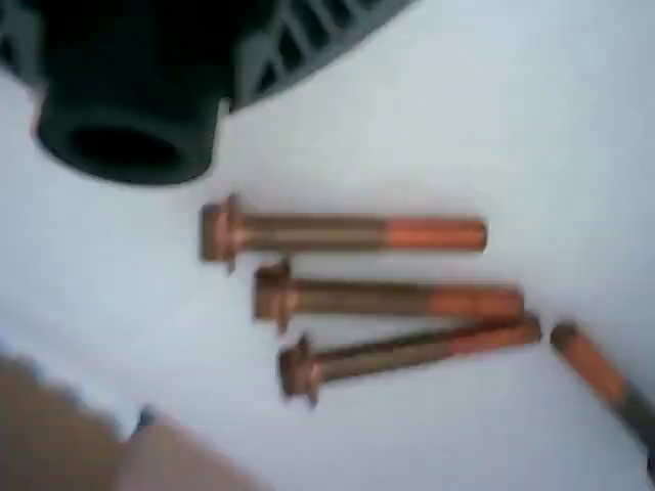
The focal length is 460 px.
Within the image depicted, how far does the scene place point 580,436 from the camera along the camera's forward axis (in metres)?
0.205

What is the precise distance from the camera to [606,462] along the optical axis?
203mm

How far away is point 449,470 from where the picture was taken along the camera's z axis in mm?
200

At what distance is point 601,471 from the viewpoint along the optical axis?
20.1 centimetres
